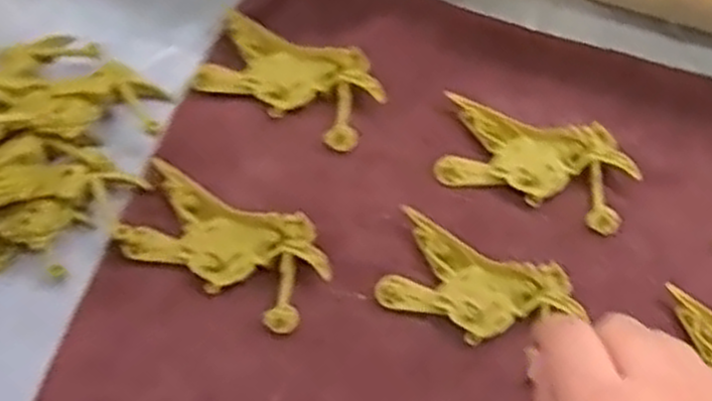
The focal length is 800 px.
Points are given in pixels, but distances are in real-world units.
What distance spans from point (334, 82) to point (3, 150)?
6.43 inches

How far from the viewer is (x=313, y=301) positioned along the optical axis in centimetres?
41.0

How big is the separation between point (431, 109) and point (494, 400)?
16.2cm

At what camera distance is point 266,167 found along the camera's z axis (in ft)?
1.466

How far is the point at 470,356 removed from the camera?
0.386 metres

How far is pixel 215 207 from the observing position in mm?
434

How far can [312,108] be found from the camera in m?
0.453

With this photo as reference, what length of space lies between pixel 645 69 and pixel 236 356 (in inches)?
10.49

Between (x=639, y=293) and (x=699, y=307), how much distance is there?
3.0cm

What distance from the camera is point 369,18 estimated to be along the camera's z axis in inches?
18.57

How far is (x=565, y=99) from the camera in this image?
0.435 meters

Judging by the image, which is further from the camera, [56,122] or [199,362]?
[56,122]

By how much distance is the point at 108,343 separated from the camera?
42.4cm

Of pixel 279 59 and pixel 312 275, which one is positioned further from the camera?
pixel 279 59

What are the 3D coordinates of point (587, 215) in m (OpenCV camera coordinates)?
(0.119, 0.008, 0.401)

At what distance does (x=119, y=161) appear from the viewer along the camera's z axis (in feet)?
1.541

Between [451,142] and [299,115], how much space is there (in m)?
0.083

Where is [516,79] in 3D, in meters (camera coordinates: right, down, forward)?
(0.090, -0.068, 0.443)

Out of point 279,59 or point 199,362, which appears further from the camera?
point 279,59

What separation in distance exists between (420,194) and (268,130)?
0.293 ft

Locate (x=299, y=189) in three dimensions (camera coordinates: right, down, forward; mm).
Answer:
(-26, -5, 439)
